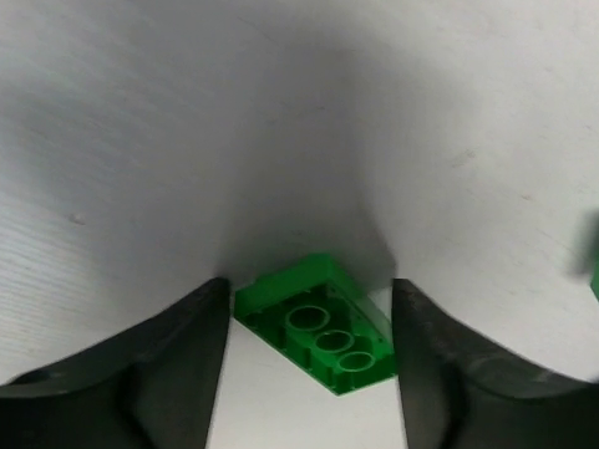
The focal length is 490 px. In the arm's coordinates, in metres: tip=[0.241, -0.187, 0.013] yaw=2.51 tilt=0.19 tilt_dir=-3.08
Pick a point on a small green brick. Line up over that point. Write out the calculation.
Small green brick: pixel (308, 310)
Where the gripper would land: (308, 288)
Error right in the image ≈ 0.000 m
Error up in the image ≈ -0.003 m
Image right, in the arm's axes = (cos(yaw), sin(yaw)) = (cos(2.51), sin(2.51)) = (-0.807, 0.590)
Image up, in the arm's axes = (-sin(yaw), cos(yaw)) = (-0.590, -0.807)
Move = error right × image right + error up × image up = 0.000 × (-0.807, 0.590) + (-0.003) × (-0.590, -0.807) = (0.002, 0.002) m
Goal = tip + move = (0.241, -0.187) + (0.002, 0.002) = (0.243, -0.185) m
Distance to move = √(0.002² + 0.002²) = 0.003 m
Lined up already (within 0.02 m)? 0.003 < 0.02, so yes
